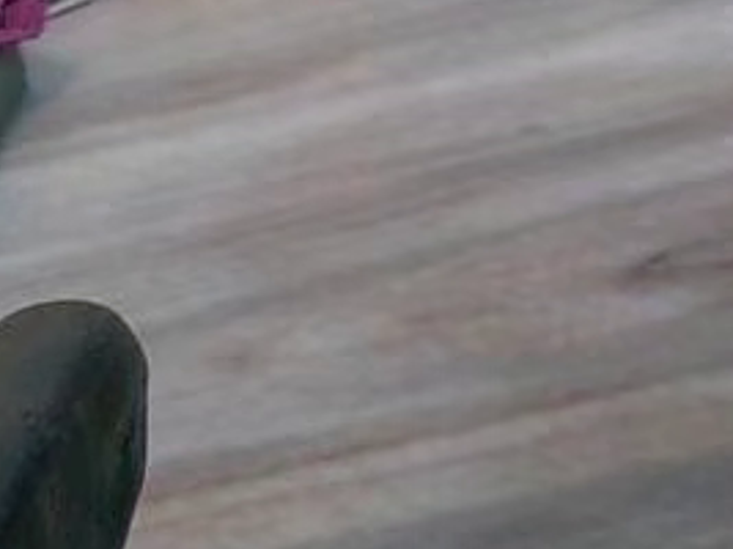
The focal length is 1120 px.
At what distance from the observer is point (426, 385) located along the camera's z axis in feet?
0.722

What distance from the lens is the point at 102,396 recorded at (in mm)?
89

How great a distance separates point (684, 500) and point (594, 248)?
0.270 feet

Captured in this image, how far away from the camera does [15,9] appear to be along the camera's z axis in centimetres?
37.7

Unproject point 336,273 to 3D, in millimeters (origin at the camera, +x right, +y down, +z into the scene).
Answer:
(-7, 0, 261)

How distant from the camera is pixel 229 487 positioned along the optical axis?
20.3 cm

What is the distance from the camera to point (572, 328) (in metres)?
0.229

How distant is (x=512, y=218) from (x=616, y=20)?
13.1cm

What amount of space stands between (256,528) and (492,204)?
116 millimetres

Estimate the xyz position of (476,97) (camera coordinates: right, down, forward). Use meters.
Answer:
(0.033, -0.053, 0.335)

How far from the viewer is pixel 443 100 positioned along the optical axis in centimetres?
33.6

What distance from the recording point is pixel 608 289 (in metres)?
0.239

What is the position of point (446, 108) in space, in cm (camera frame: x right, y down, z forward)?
(2.3, -4.9, 33.0)

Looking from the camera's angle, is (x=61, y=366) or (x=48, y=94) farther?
(x=48, y=94)

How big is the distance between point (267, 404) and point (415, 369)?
0.101 feet

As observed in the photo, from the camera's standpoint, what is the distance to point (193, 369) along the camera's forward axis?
23.6cm

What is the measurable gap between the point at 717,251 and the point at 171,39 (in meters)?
0.246

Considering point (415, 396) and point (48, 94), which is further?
point (48, 94)

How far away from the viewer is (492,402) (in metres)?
0.213

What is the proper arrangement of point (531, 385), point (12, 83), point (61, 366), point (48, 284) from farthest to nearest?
point (12, 83)
point (48, 284)
point (531, 385)
point (61, 366)

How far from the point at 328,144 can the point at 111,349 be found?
23.4 centimetres

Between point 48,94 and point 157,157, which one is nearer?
point 157,157

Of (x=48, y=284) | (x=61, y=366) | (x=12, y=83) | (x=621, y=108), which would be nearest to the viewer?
(x=61, y=366)
